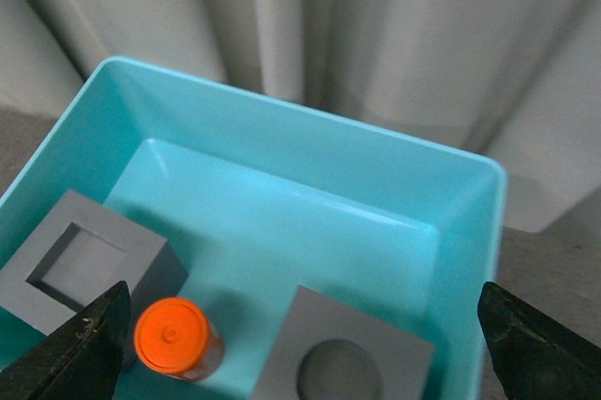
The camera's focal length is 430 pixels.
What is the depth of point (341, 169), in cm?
34.9
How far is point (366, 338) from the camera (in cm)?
25.5
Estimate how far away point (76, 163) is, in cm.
34.3
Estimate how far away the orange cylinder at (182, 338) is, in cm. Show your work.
Physical size ≈ 4.5 cm
Edge pixels: (145, 365), (208, 320)
Size in the image = √((208 - 145)² + (365 - 320)²) = 77 px
Depth = focal length × physical size / size in the image = 430 × 4.5 / 77 = 25.1 cm
